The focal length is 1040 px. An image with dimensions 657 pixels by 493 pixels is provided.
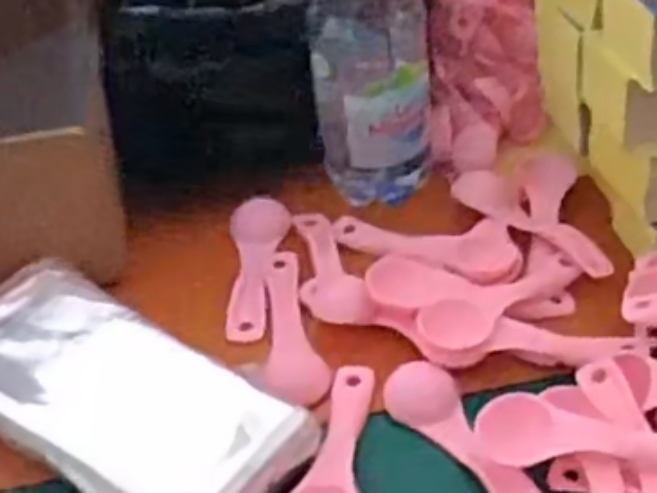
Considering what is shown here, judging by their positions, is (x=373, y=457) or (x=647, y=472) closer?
(x=647, y=472)

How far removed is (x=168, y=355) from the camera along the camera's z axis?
19.58 inches

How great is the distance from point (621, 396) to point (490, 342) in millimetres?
67

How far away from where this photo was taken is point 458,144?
2.086 ft

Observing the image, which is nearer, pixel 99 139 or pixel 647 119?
pixel 647 119

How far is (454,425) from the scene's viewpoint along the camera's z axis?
1.631ft

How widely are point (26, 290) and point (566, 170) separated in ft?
1.03

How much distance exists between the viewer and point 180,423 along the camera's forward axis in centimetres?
46.4

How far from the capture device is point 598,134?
564 mm

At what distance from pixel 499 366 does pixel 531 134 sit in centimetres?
17.3

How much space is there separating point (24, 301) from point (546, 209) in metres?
0.29

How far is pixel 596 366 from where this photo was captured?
1.629ft

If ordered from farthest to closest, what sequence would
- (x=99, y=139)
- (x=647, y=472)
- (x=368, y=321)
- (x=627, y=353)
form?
1. (x=99, y=139)
2. (x=368, y=321)
3. (x=627, y=353)
4. (x=647, y=472)

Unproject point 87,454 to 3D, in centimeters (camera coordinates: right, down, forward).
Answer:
(-10.3, 8.9, 45.7)

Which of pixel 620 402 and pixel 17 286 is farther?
pixel 17 286

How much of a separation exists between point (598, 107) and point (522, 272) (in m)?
0.10

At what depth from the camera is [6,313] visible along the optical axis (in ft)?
1.73

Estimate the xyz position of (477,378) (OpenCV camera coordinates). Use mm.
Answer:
(78, 69, 537)

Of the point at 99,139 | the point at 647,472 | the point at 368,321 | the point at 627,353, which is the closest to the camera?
the point at 647,472

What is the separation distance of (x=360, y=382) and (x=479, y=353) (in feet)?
0.20

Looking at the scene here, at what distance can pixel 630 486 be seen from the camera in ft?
1.47

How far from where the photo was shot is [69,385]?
0.49 metres

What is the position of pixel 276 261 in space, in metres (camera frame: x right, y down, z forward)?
(-0.029, 0.009, 0.591)
